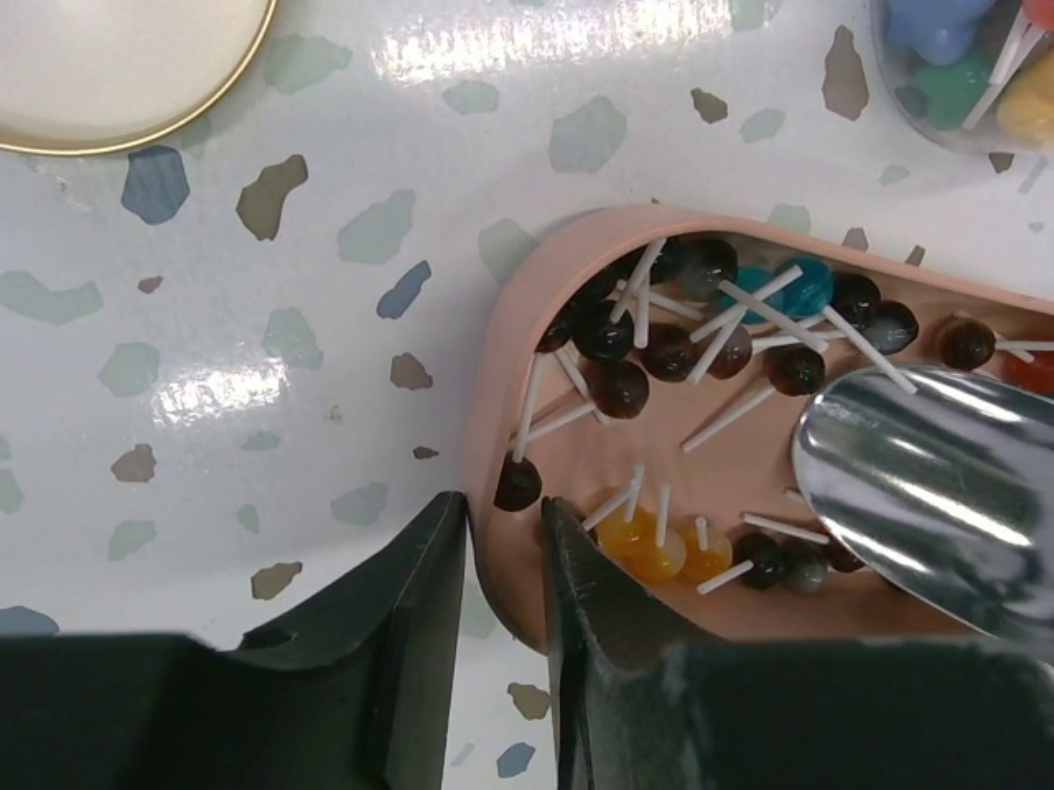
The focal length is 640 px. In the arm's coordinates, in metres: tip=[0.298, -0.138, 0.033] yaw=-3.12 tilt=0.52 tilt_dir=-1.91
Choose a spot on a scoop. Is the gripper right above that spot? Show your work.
Scoop: at (931, 481)
Spot straight below the gripper: (498, 494)
Error right in the picture: about 0.122 m
Error up in the picture: about -0.009 m (measured in the arm's xy plane; from this camera angle, the point appears above the landing spot)
Picture right, in the arm's axes = (cos(yaw), sin(yaw)) = (cos(-3.12), sin(-3.12)) = (-1.000, -0.022)
Picture up, in the arm's axes = (-sin(yaw), cos(yaw)) = (0.022, -1.000)
Move = error right * picture right + error up * picture up = 0.122 * (-1.000, -0.022) + (-0.009) * (0.022, -1.000) = (-0.122, 0.006) m
New position = tip + move = (0.298, -0.138) + (-0.122, 0.006) = (0.176, -0.132) m
Length of the move = sqrt((-0.122)^2 + 0.006^2) = 0.122 m
Lined up (within 0.02 m)? 0.122 >= 0.02, so no
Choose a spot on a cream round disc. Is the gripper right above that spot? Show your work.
Cream round disc: at (101, 74)
Spot straight below the gripper: (498, 494)
Error right in the picture: about -0.072 m
Error up in the picture: about 0.090 m
Picture right, in the arm's axes = (cos(yaw), sin(yaw)) = (cos(-3.12), sin(-3.12)) = (-1.000, -0.022)
Picture up, in the arm's axes = (-sin(yaw), cos(yaw)) = (0.022, -1.000)
Move = error right * picture right + error up * picture up = -0.072 * (-1.000, -0.022) + 0.090 * (0.022, -1.000) = (0.074, -0.088) m
New position = tip + move = (0.298, -0.138) + (0.074, -0.088) = (0.372, -0.226) m
Length of the move = sqrt(0.074^2 + (-0.088)^2) = 0.115 m
Lined up (within 0.02 m)? 0.115 >= 0.02, so no
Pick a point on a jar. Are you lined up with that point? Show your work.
Jar: at (939, 48)
Spot straight below the gripper: (498, 494)
Error right in the picture: about 0.099 m
Error up in the picture: about 0.099 m
Picture right, in the arm's axes = (cos(yaw), sin(yaw)) = (cos(-3.12), sin(-3.12)) = (-1.000, -0.022)
Picture up, in the arm's axes = (-sin(yaw), cos(yaw)) = (0.022, -1.000)
Move = error right * picture right + error up * picture up = 0.099 * (-1.000, -0.022) + 0.099 * (0.022, -1.000) = (-0.097, -0.101) m
New position = tip + move = (0.298, -0.138) + (-0.097, -0.101) = (0.201, -0.239) m
Length of the move = sqrt((-0.097)^2 + (-0.101)^2) = 0.140 m
Lined up (within 0.02 m)? 0.140 >= 0.02, so no
